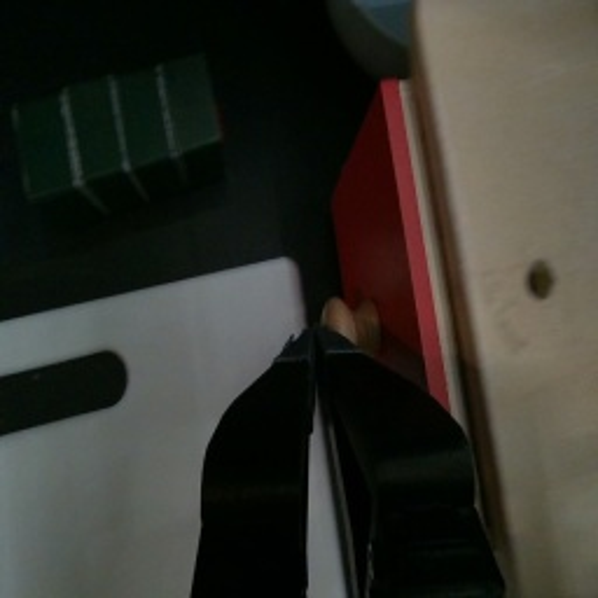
### Find the depth of the green block at <188, 85>.
(A) 19 cm
(B) 5 cm
(C) 10 cm
(D) 35 cm
(A) 19 cm

### How much jaw opening does the green block at <188, 85> require? A rough figure will do.
2 cm.

